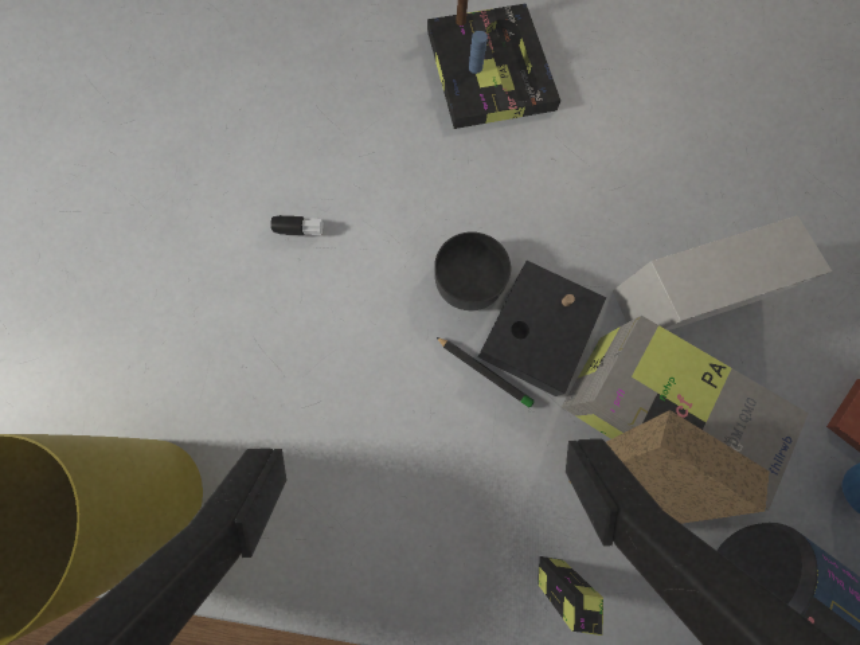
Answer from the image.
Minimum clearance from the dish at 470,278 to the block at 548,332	5mm
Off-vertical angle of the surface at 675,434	71°
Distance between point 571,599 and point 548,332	164mm
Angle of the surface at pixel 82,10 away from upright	90°
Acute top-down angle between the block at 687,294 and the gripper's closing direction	16°
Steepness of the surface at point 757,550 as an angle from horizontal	90°
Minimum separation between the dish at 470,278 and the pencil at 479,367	28mm
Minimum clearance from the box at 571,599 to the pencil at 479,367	101mm
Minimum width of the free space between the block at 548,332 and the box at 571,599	111mm
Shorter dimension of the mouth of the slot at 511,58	32mm
